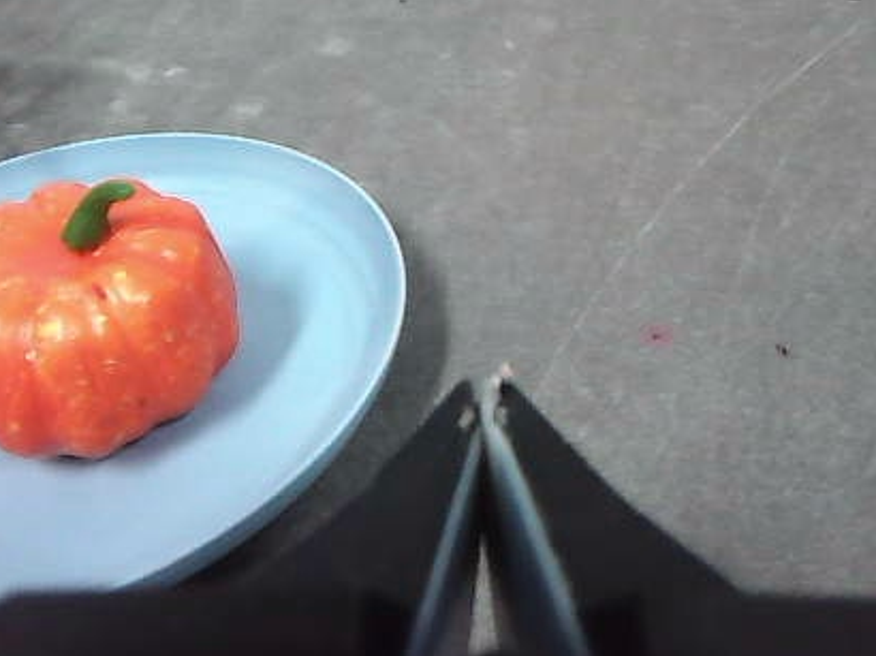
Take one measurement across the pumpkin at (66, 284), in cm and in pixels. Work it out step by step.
Physical size ≈ 7.6 cm
Opposite edges: (32, 194), (128, 443)
Size in pixels = √((128 - 32)² + (443 - 194)²) = 267 px
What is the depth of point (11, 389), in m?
0.236
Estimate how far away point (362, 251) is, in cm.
31.6
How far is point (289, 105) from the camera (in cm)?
42.3
